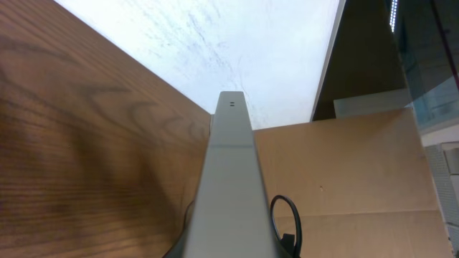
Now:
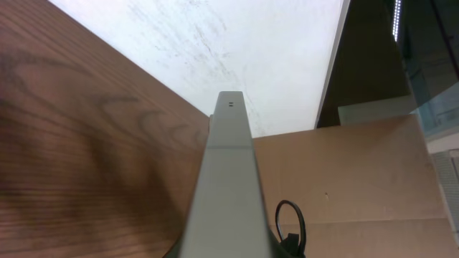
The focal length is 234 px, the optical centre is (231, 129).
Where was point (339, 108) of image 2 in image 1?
[335, 101]
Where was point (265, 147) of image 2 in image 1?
[261, 140]
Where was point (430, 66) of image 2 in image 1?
[426, 59]
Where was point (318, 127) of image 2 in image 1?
[314, 120]
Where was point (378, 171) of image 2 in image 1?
[372, 164]
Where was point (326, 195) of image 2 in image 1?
[321, 187]
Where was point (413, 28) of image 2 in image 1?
[410, 21]
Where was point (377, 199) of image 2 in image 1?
[371, 192]
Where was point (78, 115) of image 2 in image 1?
[64, 105]
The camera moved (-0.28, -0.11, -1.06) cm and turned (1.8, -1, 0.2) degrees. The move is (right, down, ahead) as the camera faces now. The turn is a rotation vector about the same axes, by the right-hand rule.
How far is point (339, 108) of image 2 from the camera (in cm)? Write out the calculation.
In image 1: (335, 101)
Lens distortion: small
Without the rotation = (335, 101) rotated by (-1.8, 1, -0.2) degrees = (339, 108)
Shift in x = 339 - 339 = 0 px, too small to triangulate
Depth by eye ≈ 116.5 cm
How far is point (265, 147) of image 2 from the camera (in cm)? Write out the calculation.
In image 1: (261, 140)
Lens distortion: small
Without the rotation = (261, 140) rotated by (-1.8, 1, -0.2) degrees = (265, 147)
Shift in x = 265 - 265 = 0 px, too small to triangulate
Depth by eye ≈ 116.6 cm
